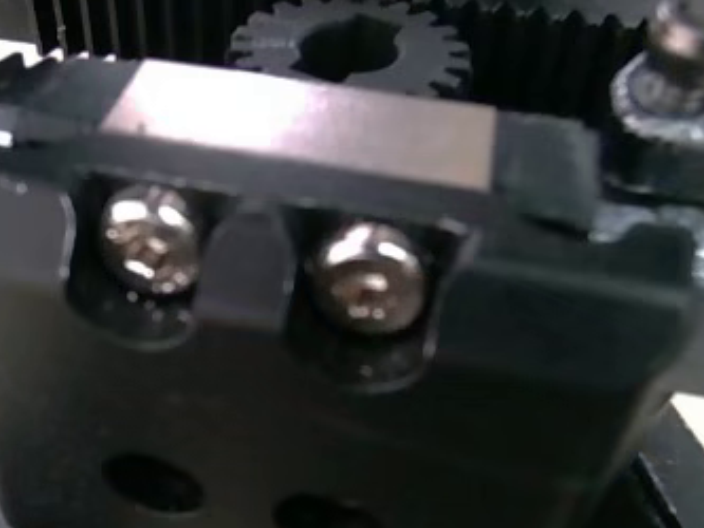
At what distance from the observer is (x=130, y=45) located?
6.8cm

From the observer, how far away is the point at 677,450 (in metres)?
0.070

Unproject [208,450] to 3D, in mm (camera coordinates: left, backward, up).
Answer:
(8, -45, -10)

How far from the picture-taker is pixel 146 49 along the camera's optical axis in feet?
0.222

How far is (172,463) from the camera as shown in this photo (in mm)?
46

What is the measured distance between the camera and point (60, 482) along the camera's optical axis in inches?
1.86

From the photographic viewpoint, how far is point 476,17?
0.207 ft

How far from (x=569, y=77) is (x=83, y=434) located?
0.135 ft

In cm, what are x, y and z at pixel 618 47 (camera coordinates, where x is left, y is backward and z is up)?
(-1.8, -6.1, 1.5)

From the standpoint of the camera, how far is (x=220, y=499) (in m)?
0.047

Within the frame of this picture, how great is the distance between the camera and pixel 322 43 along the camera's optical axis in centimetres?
5.7

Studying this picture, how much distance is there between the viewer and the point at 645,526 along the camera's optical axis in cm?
6.5

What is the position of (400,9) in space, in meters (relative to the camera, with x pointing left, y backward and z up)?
(-0.003, -0.061, 0.018)
